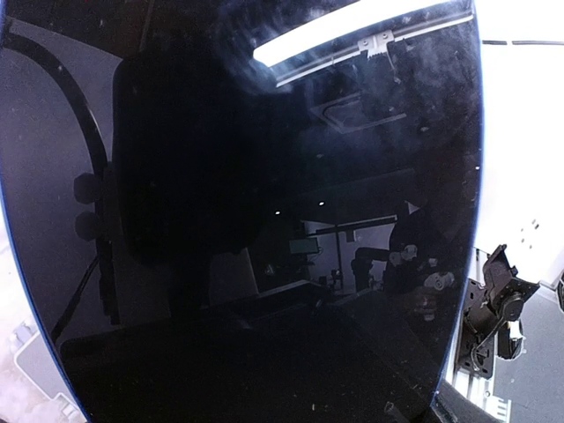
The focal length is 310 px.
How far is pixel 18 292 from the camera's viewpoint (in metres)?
0.349

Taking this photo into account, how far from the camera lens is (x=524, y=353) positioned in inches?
14.91

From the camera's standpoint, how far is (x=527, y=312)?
450 millimetres

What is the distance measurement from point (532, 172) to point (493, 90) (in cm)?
16.0

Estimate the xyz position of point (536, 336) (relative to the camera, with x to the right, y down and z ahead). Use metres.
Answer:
(0.466, 0.228, 0.406)

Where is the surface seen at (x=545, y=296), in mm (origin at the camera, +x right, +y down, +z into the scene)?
(564, 182, 485)

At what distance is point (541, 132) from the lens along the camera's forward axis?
0.376 metres

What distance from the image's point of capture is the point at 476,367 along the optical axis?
0.355 m

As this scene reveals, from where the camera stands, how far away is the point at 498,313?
0.361 metres

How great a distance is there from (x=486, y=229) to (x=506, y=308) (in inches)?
10.90

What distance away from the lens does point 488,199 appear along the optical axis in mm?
540

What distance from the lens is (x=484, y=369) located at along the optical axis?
1.163 feet

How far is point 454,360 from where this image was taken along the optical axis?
37.6cm

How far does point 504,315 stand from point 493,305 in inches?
0.94

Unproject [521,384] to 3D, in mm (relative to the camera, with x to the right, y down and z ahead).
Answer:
(375, 271, 334)
